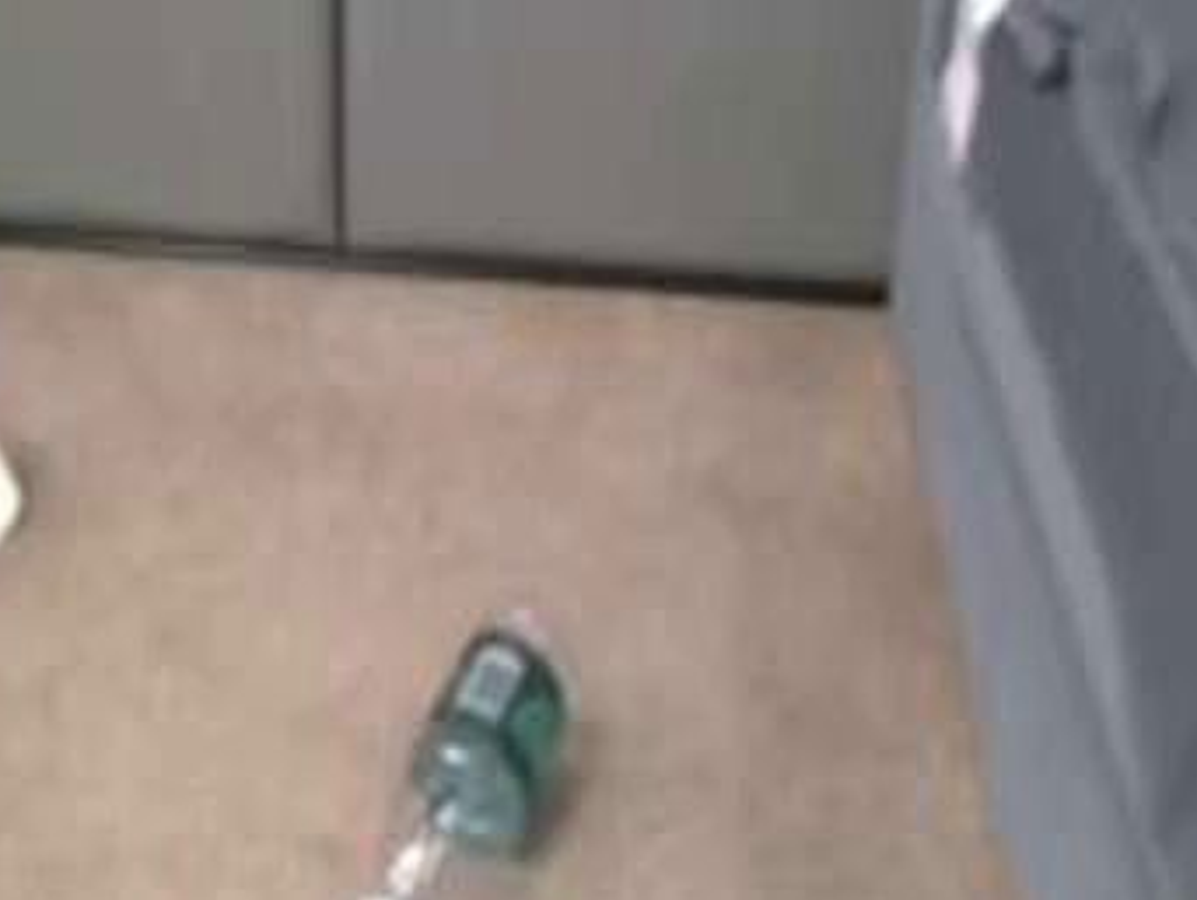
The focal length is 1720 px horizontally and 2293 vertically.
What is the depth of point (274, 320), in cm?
116.0
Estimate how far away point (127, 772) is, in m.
0.817
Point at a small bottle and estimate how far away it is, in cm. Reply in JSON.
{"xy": [495, 744], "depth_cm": 77.9}
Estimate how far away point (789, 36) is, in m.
1.181
